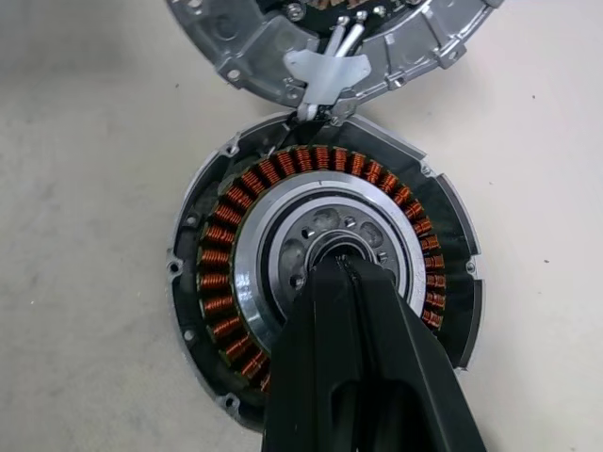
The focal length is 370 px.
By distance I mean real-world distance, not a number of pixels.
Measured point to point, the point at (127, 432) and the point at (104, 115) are 0.090 m apart.
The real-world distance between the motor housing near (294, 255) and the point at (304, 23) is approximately 0.058 m.
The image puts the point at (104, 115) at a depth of 0.112 m.
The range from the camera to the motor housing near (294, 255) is 0.099 m.
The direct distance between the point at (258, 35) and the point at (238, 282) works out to 0.059 m.
